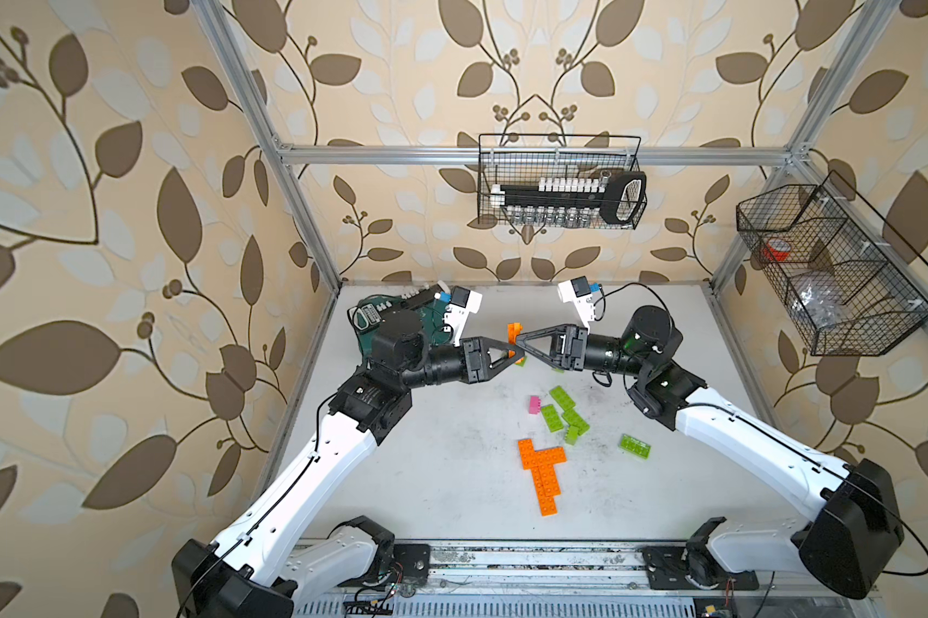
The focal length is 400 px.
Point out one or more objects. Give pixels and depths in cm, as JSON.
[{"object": "orange lego brick", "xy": [550, 483], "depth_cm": 84.5}, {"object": "orange lego brick", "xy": [544, 457], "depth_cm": 87.4}, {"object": "orange lego brick", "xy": [547, 502], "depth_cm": 82.7}, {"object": "green lego brick", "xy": [550, 412], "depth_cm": 95.6}, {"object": "green lego brick", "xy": [636, 447], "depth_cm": 90.4}, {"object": "green lego brick", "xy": [559, 394], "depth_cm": 99.3}]
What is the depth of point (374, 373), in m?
0.549
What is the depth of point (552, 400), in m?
0.977
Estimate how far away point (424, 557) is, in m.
0.760
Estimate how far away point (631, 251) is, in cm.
117.5
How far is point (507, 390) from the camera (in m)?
1.001
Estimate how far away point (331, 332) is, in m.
1.128
